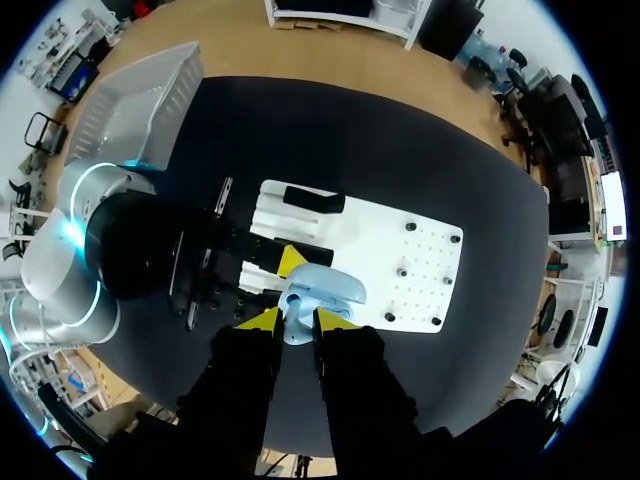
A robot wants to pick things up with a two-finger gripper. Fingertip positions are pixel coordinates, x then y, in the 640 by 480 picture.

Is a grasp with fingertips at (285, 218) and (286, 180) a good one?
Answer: Yes

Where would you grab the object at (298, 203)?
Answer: [[309, 220], [316, 186]]

